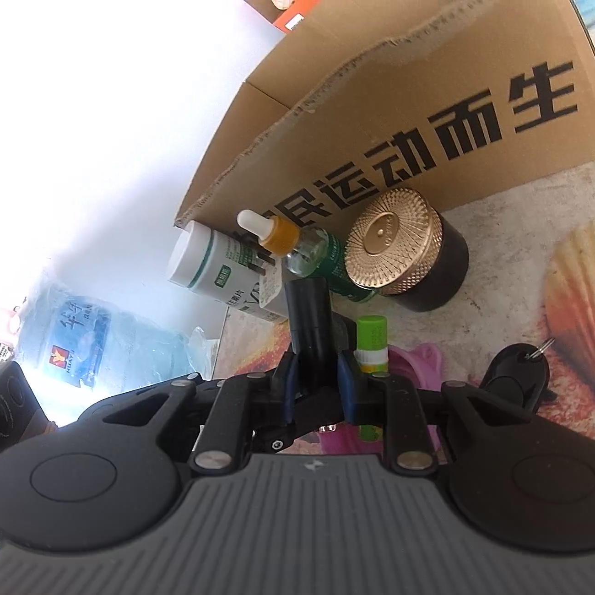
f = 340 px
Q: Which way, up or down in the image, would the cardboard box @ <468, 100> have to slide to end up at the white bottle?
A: down
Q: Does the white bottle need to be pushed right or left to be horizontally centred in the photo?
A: right
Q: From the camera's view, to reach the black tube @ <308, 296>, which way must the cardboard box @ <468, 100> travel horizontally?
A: left
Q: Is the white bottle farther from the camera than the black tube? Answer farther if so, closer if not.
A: farther
